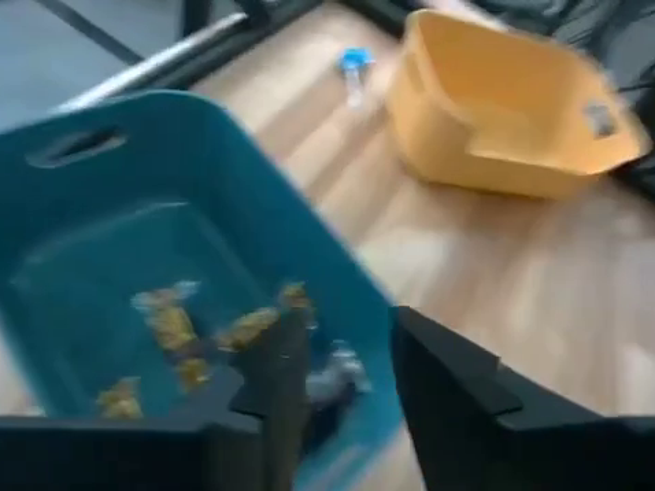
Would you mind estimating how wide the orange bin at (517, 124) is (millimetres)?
220

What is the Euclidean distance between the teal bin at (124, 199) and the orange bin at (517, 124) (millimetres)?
402

